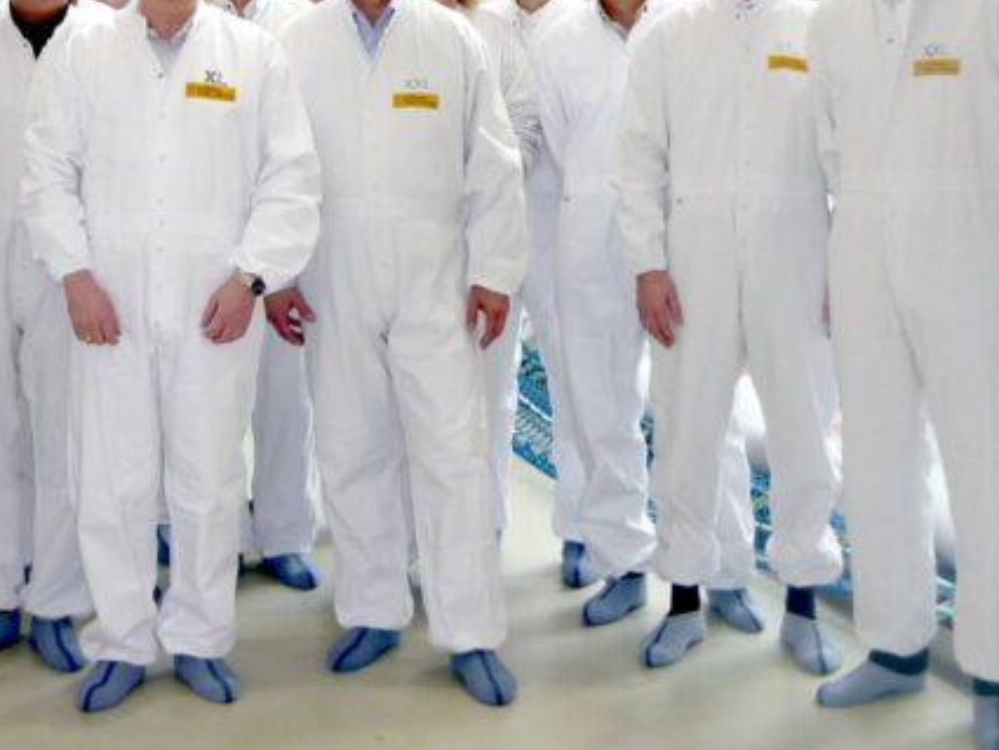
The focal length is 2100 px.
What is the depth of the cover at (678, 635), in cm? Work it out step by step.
Edge pixels: (645, 667), (703, 610)
True size ≈ 18.8 cm
Size in pixels = √((703 − 645)² + (667 − 610)²) = 81 px
Distance = focal length × true size / size in pixels = 2100 × 18.8 / 81 = 487.4 cm
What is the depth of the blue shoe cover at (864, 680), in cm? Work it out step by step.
Edge pixels: (816, 694), (925, 669)
True size ≈ 24.2 cm
Size in pixels = √((925 − 816)² + (694 − 669)²) = 112 px
Distance = focal length × true size / size in pixels = 2100 × 24.2 / 112 = 453.8 cm
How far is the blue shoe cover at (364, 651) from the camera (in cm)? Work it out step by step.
Edge pixels: (329, 650), (395, 650)
True size ≈ 15.5 cm
Size in pixels = 395 − 329 = 66 px
Distance = focal length × true size / size in pixels = 2100 × 15.5 / 66 = 493.2 cm
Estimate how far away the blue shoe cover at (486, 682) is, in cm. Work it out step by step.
Edge pixels: (452, 677), (515, 677)
True size ≈ 13.9 cm
Size in pixels = 515 − 452 = 63 px
Distance = focal length × true size / size in pixels = 2100 × 13.9 / 63 = 463.3 cm
